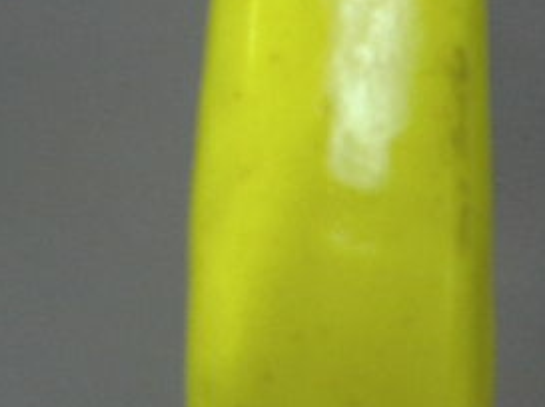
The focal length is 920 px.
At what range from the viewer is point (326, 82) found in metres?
0.12

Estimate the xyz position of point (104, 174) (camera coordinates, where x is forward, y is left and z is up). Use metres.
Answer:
(0.367, 0.067, 0.012)

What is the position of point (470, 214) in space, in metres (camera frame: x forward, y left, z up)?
(0.118, -0.025, -0.001)

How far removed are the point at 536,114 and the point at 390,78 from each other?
0.676 ft

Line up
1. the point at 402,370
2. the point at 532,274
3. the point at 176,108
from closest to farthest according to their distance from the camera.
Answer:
the point at 402,370, the point at 532,274, the point at 176,108

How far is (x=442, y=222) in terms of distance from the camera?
0.12 m

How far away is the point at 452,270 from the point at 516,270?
0.20 meters

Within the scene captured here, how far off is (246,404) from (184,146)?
0.24 m

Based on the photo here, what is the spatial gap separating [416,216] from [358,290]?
12 millimetres

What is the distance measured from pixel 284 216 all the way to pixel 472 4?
0.04 m

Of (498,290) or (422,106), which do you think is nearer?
(422,106)

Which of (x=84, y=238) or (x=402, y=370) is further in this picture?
(x=84, y=238)

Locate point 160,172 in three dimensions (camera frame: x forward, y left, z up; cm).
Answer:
(35.8, 4.3, 1.2)

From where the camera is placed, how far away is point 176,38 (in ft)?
1.17

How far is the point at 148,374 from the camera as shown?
35.6cm

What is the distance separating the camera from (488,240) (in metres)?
0.12

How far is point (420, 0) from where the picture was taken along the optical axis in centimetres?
11.9

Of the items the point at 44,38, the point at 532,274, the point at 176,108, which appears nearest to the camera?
the point at 532,274

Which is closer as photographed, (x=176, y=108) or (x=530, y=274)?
(x=530, y=274)

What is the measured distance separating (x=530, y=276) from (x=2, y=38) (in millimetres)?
234

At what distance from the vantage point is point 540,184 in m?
0.31

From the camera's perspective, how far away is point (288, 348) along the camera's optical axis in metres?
0.12

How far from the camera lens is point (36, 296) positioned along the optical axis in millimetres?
375
